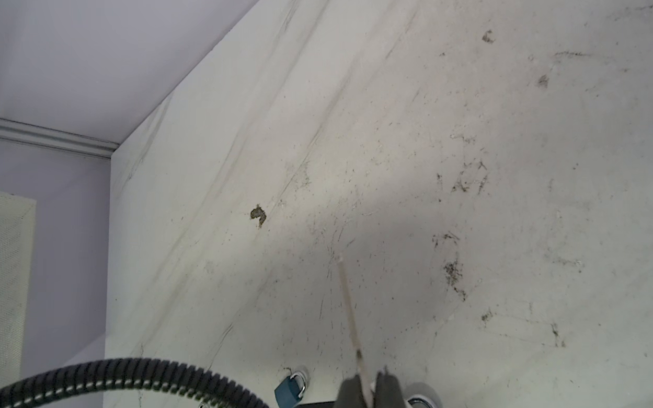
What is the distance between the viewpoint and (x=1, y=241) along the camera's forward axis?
24.01 inches

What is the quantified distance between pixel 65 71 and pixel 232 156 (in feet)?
1.229

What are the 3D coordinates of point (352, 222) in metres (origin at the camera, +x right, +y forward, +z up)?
(0.026, 0.330, -0.016)

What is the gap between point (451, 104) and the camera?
0.269 metres

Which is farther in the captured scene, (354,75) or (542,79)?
(354,75)

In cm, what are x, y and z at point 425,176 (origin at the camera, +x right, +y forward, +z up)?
(8.2, 27.9, 2.1)

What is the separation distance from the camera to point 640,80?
18.4 centimetres

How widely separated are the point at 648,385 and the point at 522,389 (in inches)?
2.64

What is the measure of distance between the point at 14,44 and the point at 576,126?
74.7cm

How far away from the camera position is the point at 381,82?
0.321 m

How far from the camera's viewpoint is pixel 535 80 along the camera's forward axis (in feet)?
0.740

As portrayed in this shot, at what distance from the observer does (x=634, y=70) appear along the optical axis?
18.6cm

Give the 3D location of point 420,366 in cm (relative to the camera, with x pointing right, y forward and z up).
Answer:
(7.3, 26.7, -11.7)

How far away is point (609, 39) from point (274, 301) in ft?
1.190

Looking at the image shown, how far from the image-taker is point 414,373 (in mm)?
270

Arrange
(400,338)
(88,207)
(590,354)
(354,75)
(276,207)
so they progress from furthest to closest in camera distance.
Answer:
(88,207)
(276,207)
(354,75)
(400,338)
(590,354)

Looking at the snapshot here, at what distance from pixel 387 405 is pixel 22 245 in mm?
755

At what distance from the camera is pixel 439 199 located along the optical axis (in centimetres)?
26.9

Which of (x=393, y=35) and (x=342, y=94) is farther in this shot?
(x=342, y=94)

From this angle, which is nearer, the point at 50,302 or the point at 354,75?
the point at 354,75

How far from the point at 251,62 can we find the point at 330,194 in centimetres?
23.6

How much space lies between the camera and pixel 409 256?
0.283m

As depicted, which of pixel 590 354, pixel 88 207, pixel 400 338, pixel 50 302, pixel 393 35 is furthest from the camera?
pixel 88 207
